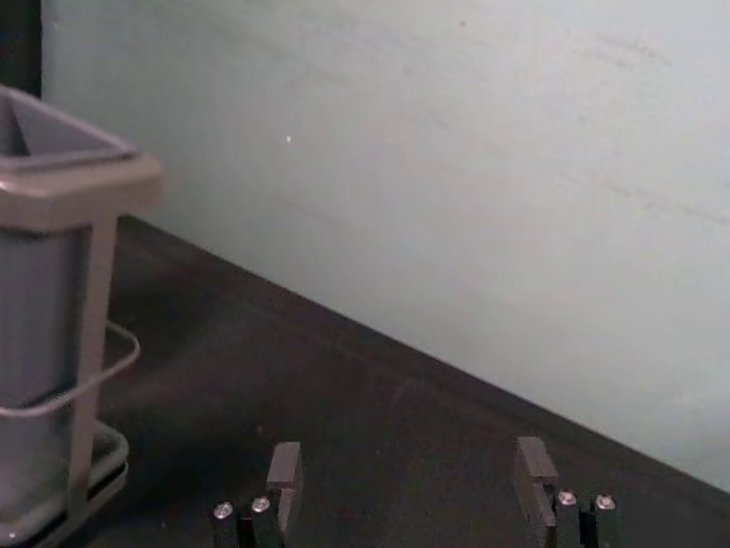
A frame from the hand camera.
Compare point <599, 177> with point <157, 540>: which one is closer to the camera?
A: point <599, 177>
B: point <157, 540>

B

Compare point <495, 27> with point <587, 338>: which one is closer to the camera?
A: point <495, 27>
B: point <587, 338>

A

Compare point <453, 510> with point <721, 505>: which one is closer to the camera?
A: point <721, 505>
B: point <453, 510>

B

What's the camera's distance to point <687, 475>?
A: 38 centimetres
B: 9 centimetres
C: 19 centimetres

A

